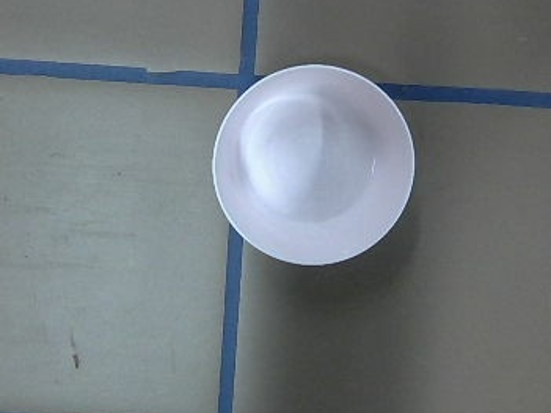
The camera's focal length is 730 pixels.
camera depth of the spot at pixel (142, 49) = 46.2 cm.
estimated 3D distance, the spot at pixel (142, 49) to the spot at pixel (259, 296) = 18.0 cm.
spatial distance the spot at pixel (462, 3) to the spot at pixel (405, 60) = 5.0 cm.
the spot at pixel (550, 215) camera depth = 48.6 cm.
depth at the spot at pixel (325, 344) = 50.1 cm.
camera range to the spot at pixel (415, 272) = 49.2 cm.
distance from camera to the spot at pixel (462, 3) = 46.0 cm.
